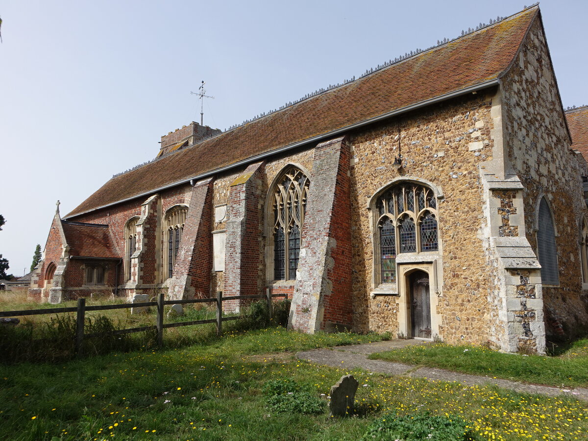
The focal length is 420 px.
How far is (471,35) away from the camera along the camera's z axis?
547 inches

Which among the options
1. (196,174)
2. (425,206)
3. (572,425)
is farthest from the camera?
(196,174)

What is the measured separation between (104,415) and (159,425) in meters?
0.82

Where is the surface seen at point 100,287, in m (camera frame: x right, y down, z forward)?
(-10.84, 3.77, 23.27)

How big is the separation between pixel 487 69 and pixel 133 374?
1061 centimetres

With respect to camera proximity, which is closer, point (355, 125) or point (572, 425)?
point (572, 425)

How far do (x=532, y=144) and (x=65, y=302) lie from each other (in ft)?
70.7

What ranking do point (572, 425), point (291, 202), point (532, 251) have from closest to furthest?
1. point (572, 425)
2. point (532, 251)
3. point (291, 202)

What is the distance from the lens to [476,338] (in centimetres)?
962

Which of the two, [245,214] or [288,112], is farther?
[288,112]

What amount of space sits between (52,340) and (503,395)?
751cm

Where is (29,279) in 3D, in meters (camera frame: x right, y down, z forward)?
(-24.52, 5.48, 38.56)

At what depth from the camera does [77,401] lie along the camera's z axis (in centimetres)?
524

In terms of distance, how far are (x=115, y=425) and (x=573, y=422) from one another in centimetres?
507

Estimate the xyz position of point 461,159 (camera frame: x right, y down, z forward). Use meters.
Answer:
(4.20, -1.53, 10.43)

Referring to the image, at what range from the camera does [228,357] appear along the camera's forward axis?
8250 mm

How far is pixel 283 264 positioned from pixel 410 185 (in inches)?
220

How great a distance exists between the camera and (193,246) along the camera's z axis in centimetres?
1684

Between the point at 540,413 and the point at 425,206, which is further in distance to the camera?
the point at 425,206

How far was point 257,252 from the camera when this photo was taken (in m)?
15.2

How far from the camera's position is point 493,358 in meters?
7.91

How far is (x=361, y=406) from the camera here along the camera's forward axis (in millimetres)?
5191

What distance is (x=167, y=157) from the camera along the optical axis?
90.3 feet
